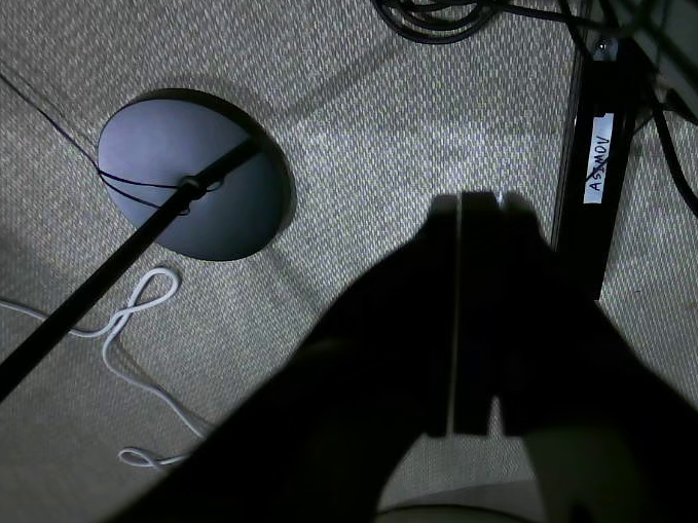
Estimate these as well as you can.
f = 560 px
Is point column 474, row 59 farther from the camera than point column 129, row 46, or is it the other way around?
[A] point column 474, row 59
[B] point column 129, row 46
B
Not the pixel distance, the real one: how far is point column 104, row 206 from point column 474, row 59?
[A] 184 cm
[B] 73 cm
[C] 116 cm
B
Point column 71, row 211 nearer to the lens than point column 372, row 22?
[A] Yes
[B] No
B
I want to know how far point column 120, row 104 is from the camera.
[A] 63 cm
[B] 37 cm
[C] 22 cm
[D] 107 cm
D
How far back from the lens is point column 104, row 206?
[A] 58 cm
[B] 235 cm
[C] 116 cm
C
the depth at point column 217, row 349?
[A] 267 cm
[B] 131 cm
B
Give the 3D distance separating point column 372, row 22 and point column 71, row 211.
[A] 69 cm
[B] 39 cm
A
